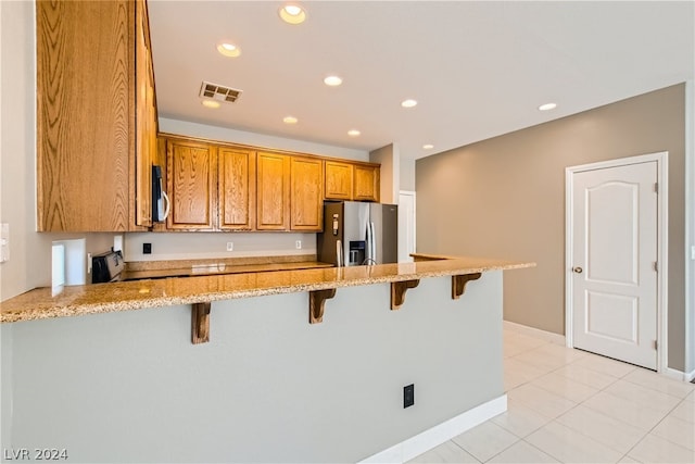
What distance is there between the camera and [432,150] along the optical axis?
505cm

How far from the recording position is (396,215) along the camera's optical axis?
459 centimetres

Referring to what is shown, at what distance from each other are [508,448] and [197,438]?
179cm

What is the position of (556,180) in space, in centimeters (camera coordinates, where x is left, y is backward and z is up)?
(-246, -372, 60)

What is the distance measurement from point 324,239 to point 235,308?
10.2ft

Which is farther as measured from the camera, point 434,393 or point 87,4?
point 434,393

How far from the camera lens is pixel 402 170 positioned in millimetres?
5586

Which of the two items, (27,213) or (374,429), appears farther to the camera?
(374,429)

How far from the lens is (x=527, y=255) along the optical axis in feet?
13.2

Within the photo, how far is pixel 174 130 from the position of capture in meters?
3.72

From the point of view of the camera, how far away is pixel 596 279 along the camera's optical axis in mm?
3410

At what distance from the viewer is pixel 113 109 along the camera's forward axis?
50.2 inches

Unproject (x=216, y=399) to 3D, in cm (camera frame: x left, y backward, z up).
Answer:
(55, -132, -70)

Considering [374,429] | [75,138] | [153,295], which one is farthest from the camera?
[374,429]

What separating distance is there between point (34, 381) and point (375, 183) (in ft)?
13.9

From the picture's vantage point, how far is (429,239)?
212 inches

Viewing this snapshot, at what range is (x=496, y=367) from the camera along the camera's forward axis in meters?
2.33

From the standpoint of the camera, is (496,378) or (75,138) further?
(496,378)

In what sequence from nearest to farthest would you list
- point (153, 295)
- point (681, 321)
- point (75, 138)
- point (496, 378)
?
point (153, 295), point (75, 138), point (496, 378), point (681, 321)

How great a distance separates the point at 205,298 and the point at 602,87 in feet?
12.1

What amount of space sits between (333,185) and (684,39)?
3.47m

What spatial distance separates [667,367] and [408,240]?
346 cm

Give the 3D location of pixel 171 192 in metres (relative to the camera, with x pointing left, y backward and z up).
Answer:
(1.94, -3.47, 0.43)
